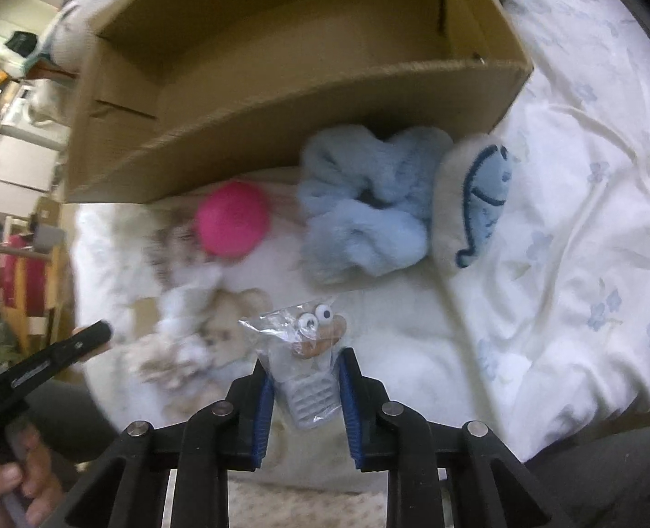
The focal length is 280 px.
The distance from the camera to the cardboard box at pixel 310,105 comes out to 0.095 metres.
In this image, the depth of the bagged toy at pixel 307,355 is roughly 0.098 metres.
The range offset of pixel 77,264 beyond pixel 319,318 is 0.165 metres.
In this photo, of pixel 298,112 and pixel 326,255, the one closer to the camera is pixel 298,112.
Between pixel 221,180 and pixel 462,387, the one lying at greater depth is pixel 221,180.
The straight-line distance between the bagged toy at pixel 307,355 and the cardboard box at pixel 310,105 is 0.094 metres.
The distance between the lens and pixel 458,162 is 0.100 metres.
distance from pixel 326,255 to pixel 298,112 is roughly 0.065 metres
